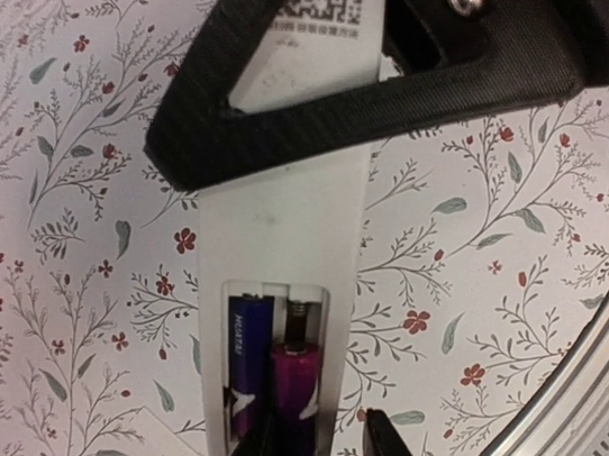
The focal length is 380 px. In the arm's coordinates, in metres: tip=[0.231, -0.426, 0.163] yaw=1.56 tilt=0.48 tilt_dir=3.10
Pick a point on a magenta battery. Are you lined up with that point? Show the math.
Magenta battery: pixel (297, 359)
Spot straight below the gripper: (322, 428)
Error right in the image ~ -0.006 m
Error up in the image ~ 0.022 m
Image right, in the arm's axes = (cos(yaw), sin(yaw)) = (cos(1.56), sin(1.56)) = (0.011, 1.000)
Image up, in the arm's axes = (-sin(yaw), cos(yaw)) = (-1.000, 0.011)
Move = error right * image right + error up * image up = -0.006 * (0.011, 1.000) + 0.022 * (-1.000, 0.011) = (-0.022, -0.006) m
Goal = tip + move = (0.231, -0.426) + (-0.022, -0.006) = (0.209, -0.432) m
Distance to move = sqrt((-0.022)**2 + (-0.006)**2) = 0.023 m
Lined up (within 0.02 m)? 0.023 >= 0.02, so no
